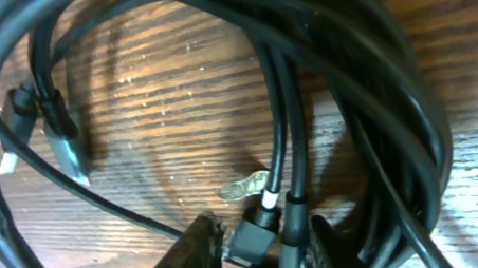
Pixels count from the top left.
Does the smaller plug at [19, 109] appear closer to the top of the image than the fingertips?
Yes.
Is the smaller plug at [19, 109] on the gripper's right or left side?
Left.
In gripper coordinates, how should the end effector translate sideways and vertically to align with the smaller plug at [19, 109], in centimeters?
Left: 8.7 cm, then up: 2.1 cm.
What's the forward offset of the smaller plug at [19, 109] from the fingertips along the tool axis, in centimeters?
About 3.5 cm.
